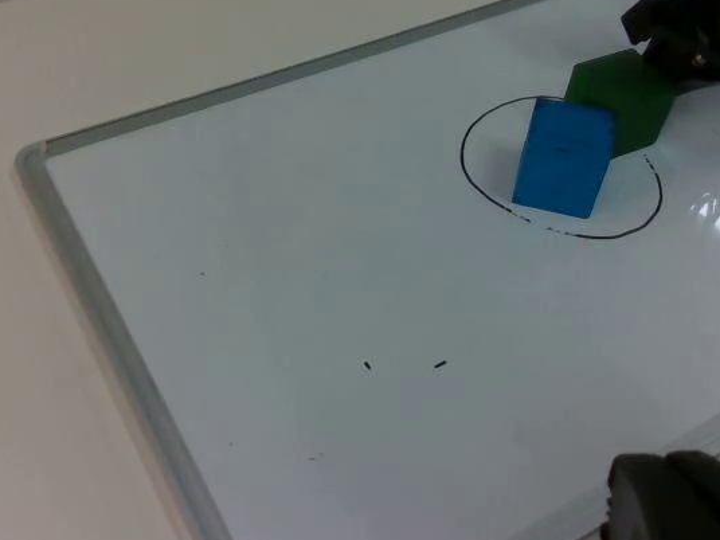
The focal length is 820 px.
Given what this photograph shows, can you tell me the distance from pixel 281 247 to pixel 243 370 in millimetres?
93

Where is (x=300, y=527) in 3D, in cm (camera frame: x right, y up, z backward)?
(-2.8, -12.2, -38.9)

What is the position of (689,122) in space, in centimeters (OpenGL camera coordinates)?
(23.7, 10.6, -60.6)

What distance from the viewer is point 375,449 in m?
0.418

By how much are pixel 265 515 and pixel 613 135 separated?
0.306 meters

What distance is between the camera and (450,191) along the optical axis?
1.795 feet

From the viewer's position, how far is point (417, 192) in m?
0.545

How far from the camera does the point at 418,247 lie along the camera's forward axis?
1.680ft

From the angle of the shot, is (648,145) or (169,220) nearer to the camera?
(169,220)

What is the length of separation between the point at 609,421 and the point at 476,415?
7.0cm

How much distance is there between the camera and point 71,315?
466mm

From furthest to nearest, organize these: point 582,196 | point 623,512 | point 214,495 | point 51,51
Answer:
point 51,51 > point 582,196 > point 214,495 > point 623,512

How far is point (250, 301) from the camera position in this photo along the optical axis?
0.478 metres

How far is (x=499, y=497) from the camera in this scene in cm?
40.5

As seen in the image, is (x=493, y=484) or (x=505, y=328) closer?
(x=493, y=484)

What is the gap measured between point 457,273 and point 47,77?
13.45 inches

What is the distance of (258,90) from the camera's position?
1.998 ft

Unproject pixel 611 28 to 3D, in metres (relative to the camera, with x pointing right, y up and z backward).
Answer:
(0.204, 0.195, -0.682)

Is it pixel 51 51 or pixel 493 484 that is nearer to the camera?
pixel 493 484

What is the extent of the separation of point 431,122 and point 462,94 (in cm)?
4.2

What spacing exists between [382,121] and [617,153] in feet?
0.535

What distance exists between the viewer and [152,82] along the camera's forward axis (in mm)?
612

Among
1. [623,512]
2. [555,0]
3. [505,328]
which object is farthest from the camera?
[555,0]
